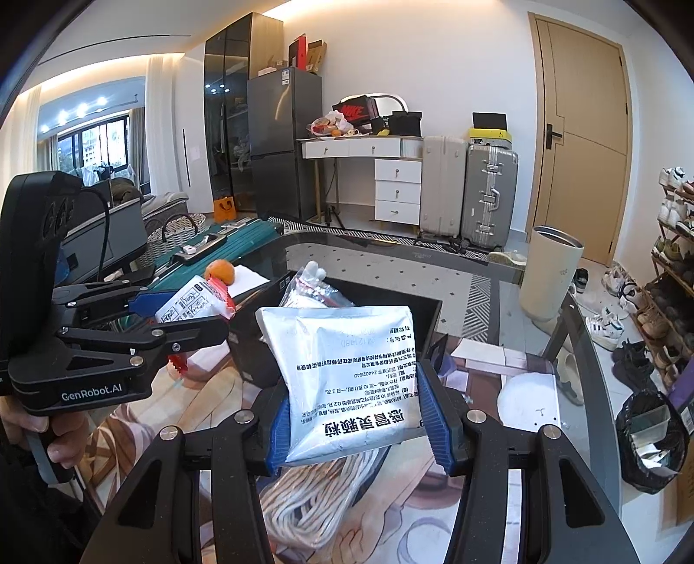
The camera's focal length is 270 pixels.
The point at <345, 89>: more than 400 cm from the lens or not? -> no
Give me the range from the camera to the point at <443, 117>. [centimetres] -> 168.9
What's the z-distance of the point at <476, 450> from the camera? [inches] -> 2.4
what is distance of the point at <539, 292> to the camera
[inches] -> 12.5
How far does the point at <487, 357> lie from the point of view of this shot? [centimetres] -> 28.3
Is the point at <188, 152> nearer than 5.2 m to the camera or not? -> yes
